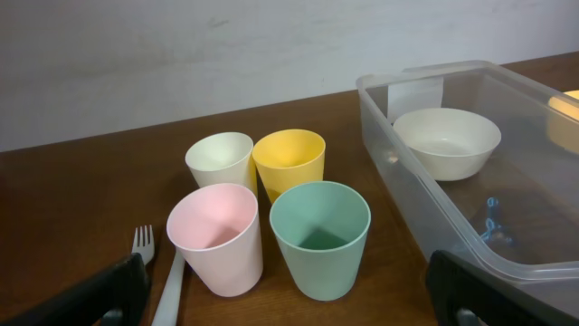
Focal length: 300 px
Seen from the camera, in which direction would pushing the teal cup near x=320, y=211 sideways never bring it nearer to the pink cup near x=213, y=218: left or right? Right.
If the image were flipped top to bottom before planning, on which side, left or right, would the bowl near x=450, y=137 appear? Right.
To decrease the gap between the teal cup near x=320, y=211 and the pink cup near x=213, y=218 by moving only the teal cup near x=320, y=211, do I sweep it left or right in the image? Left.
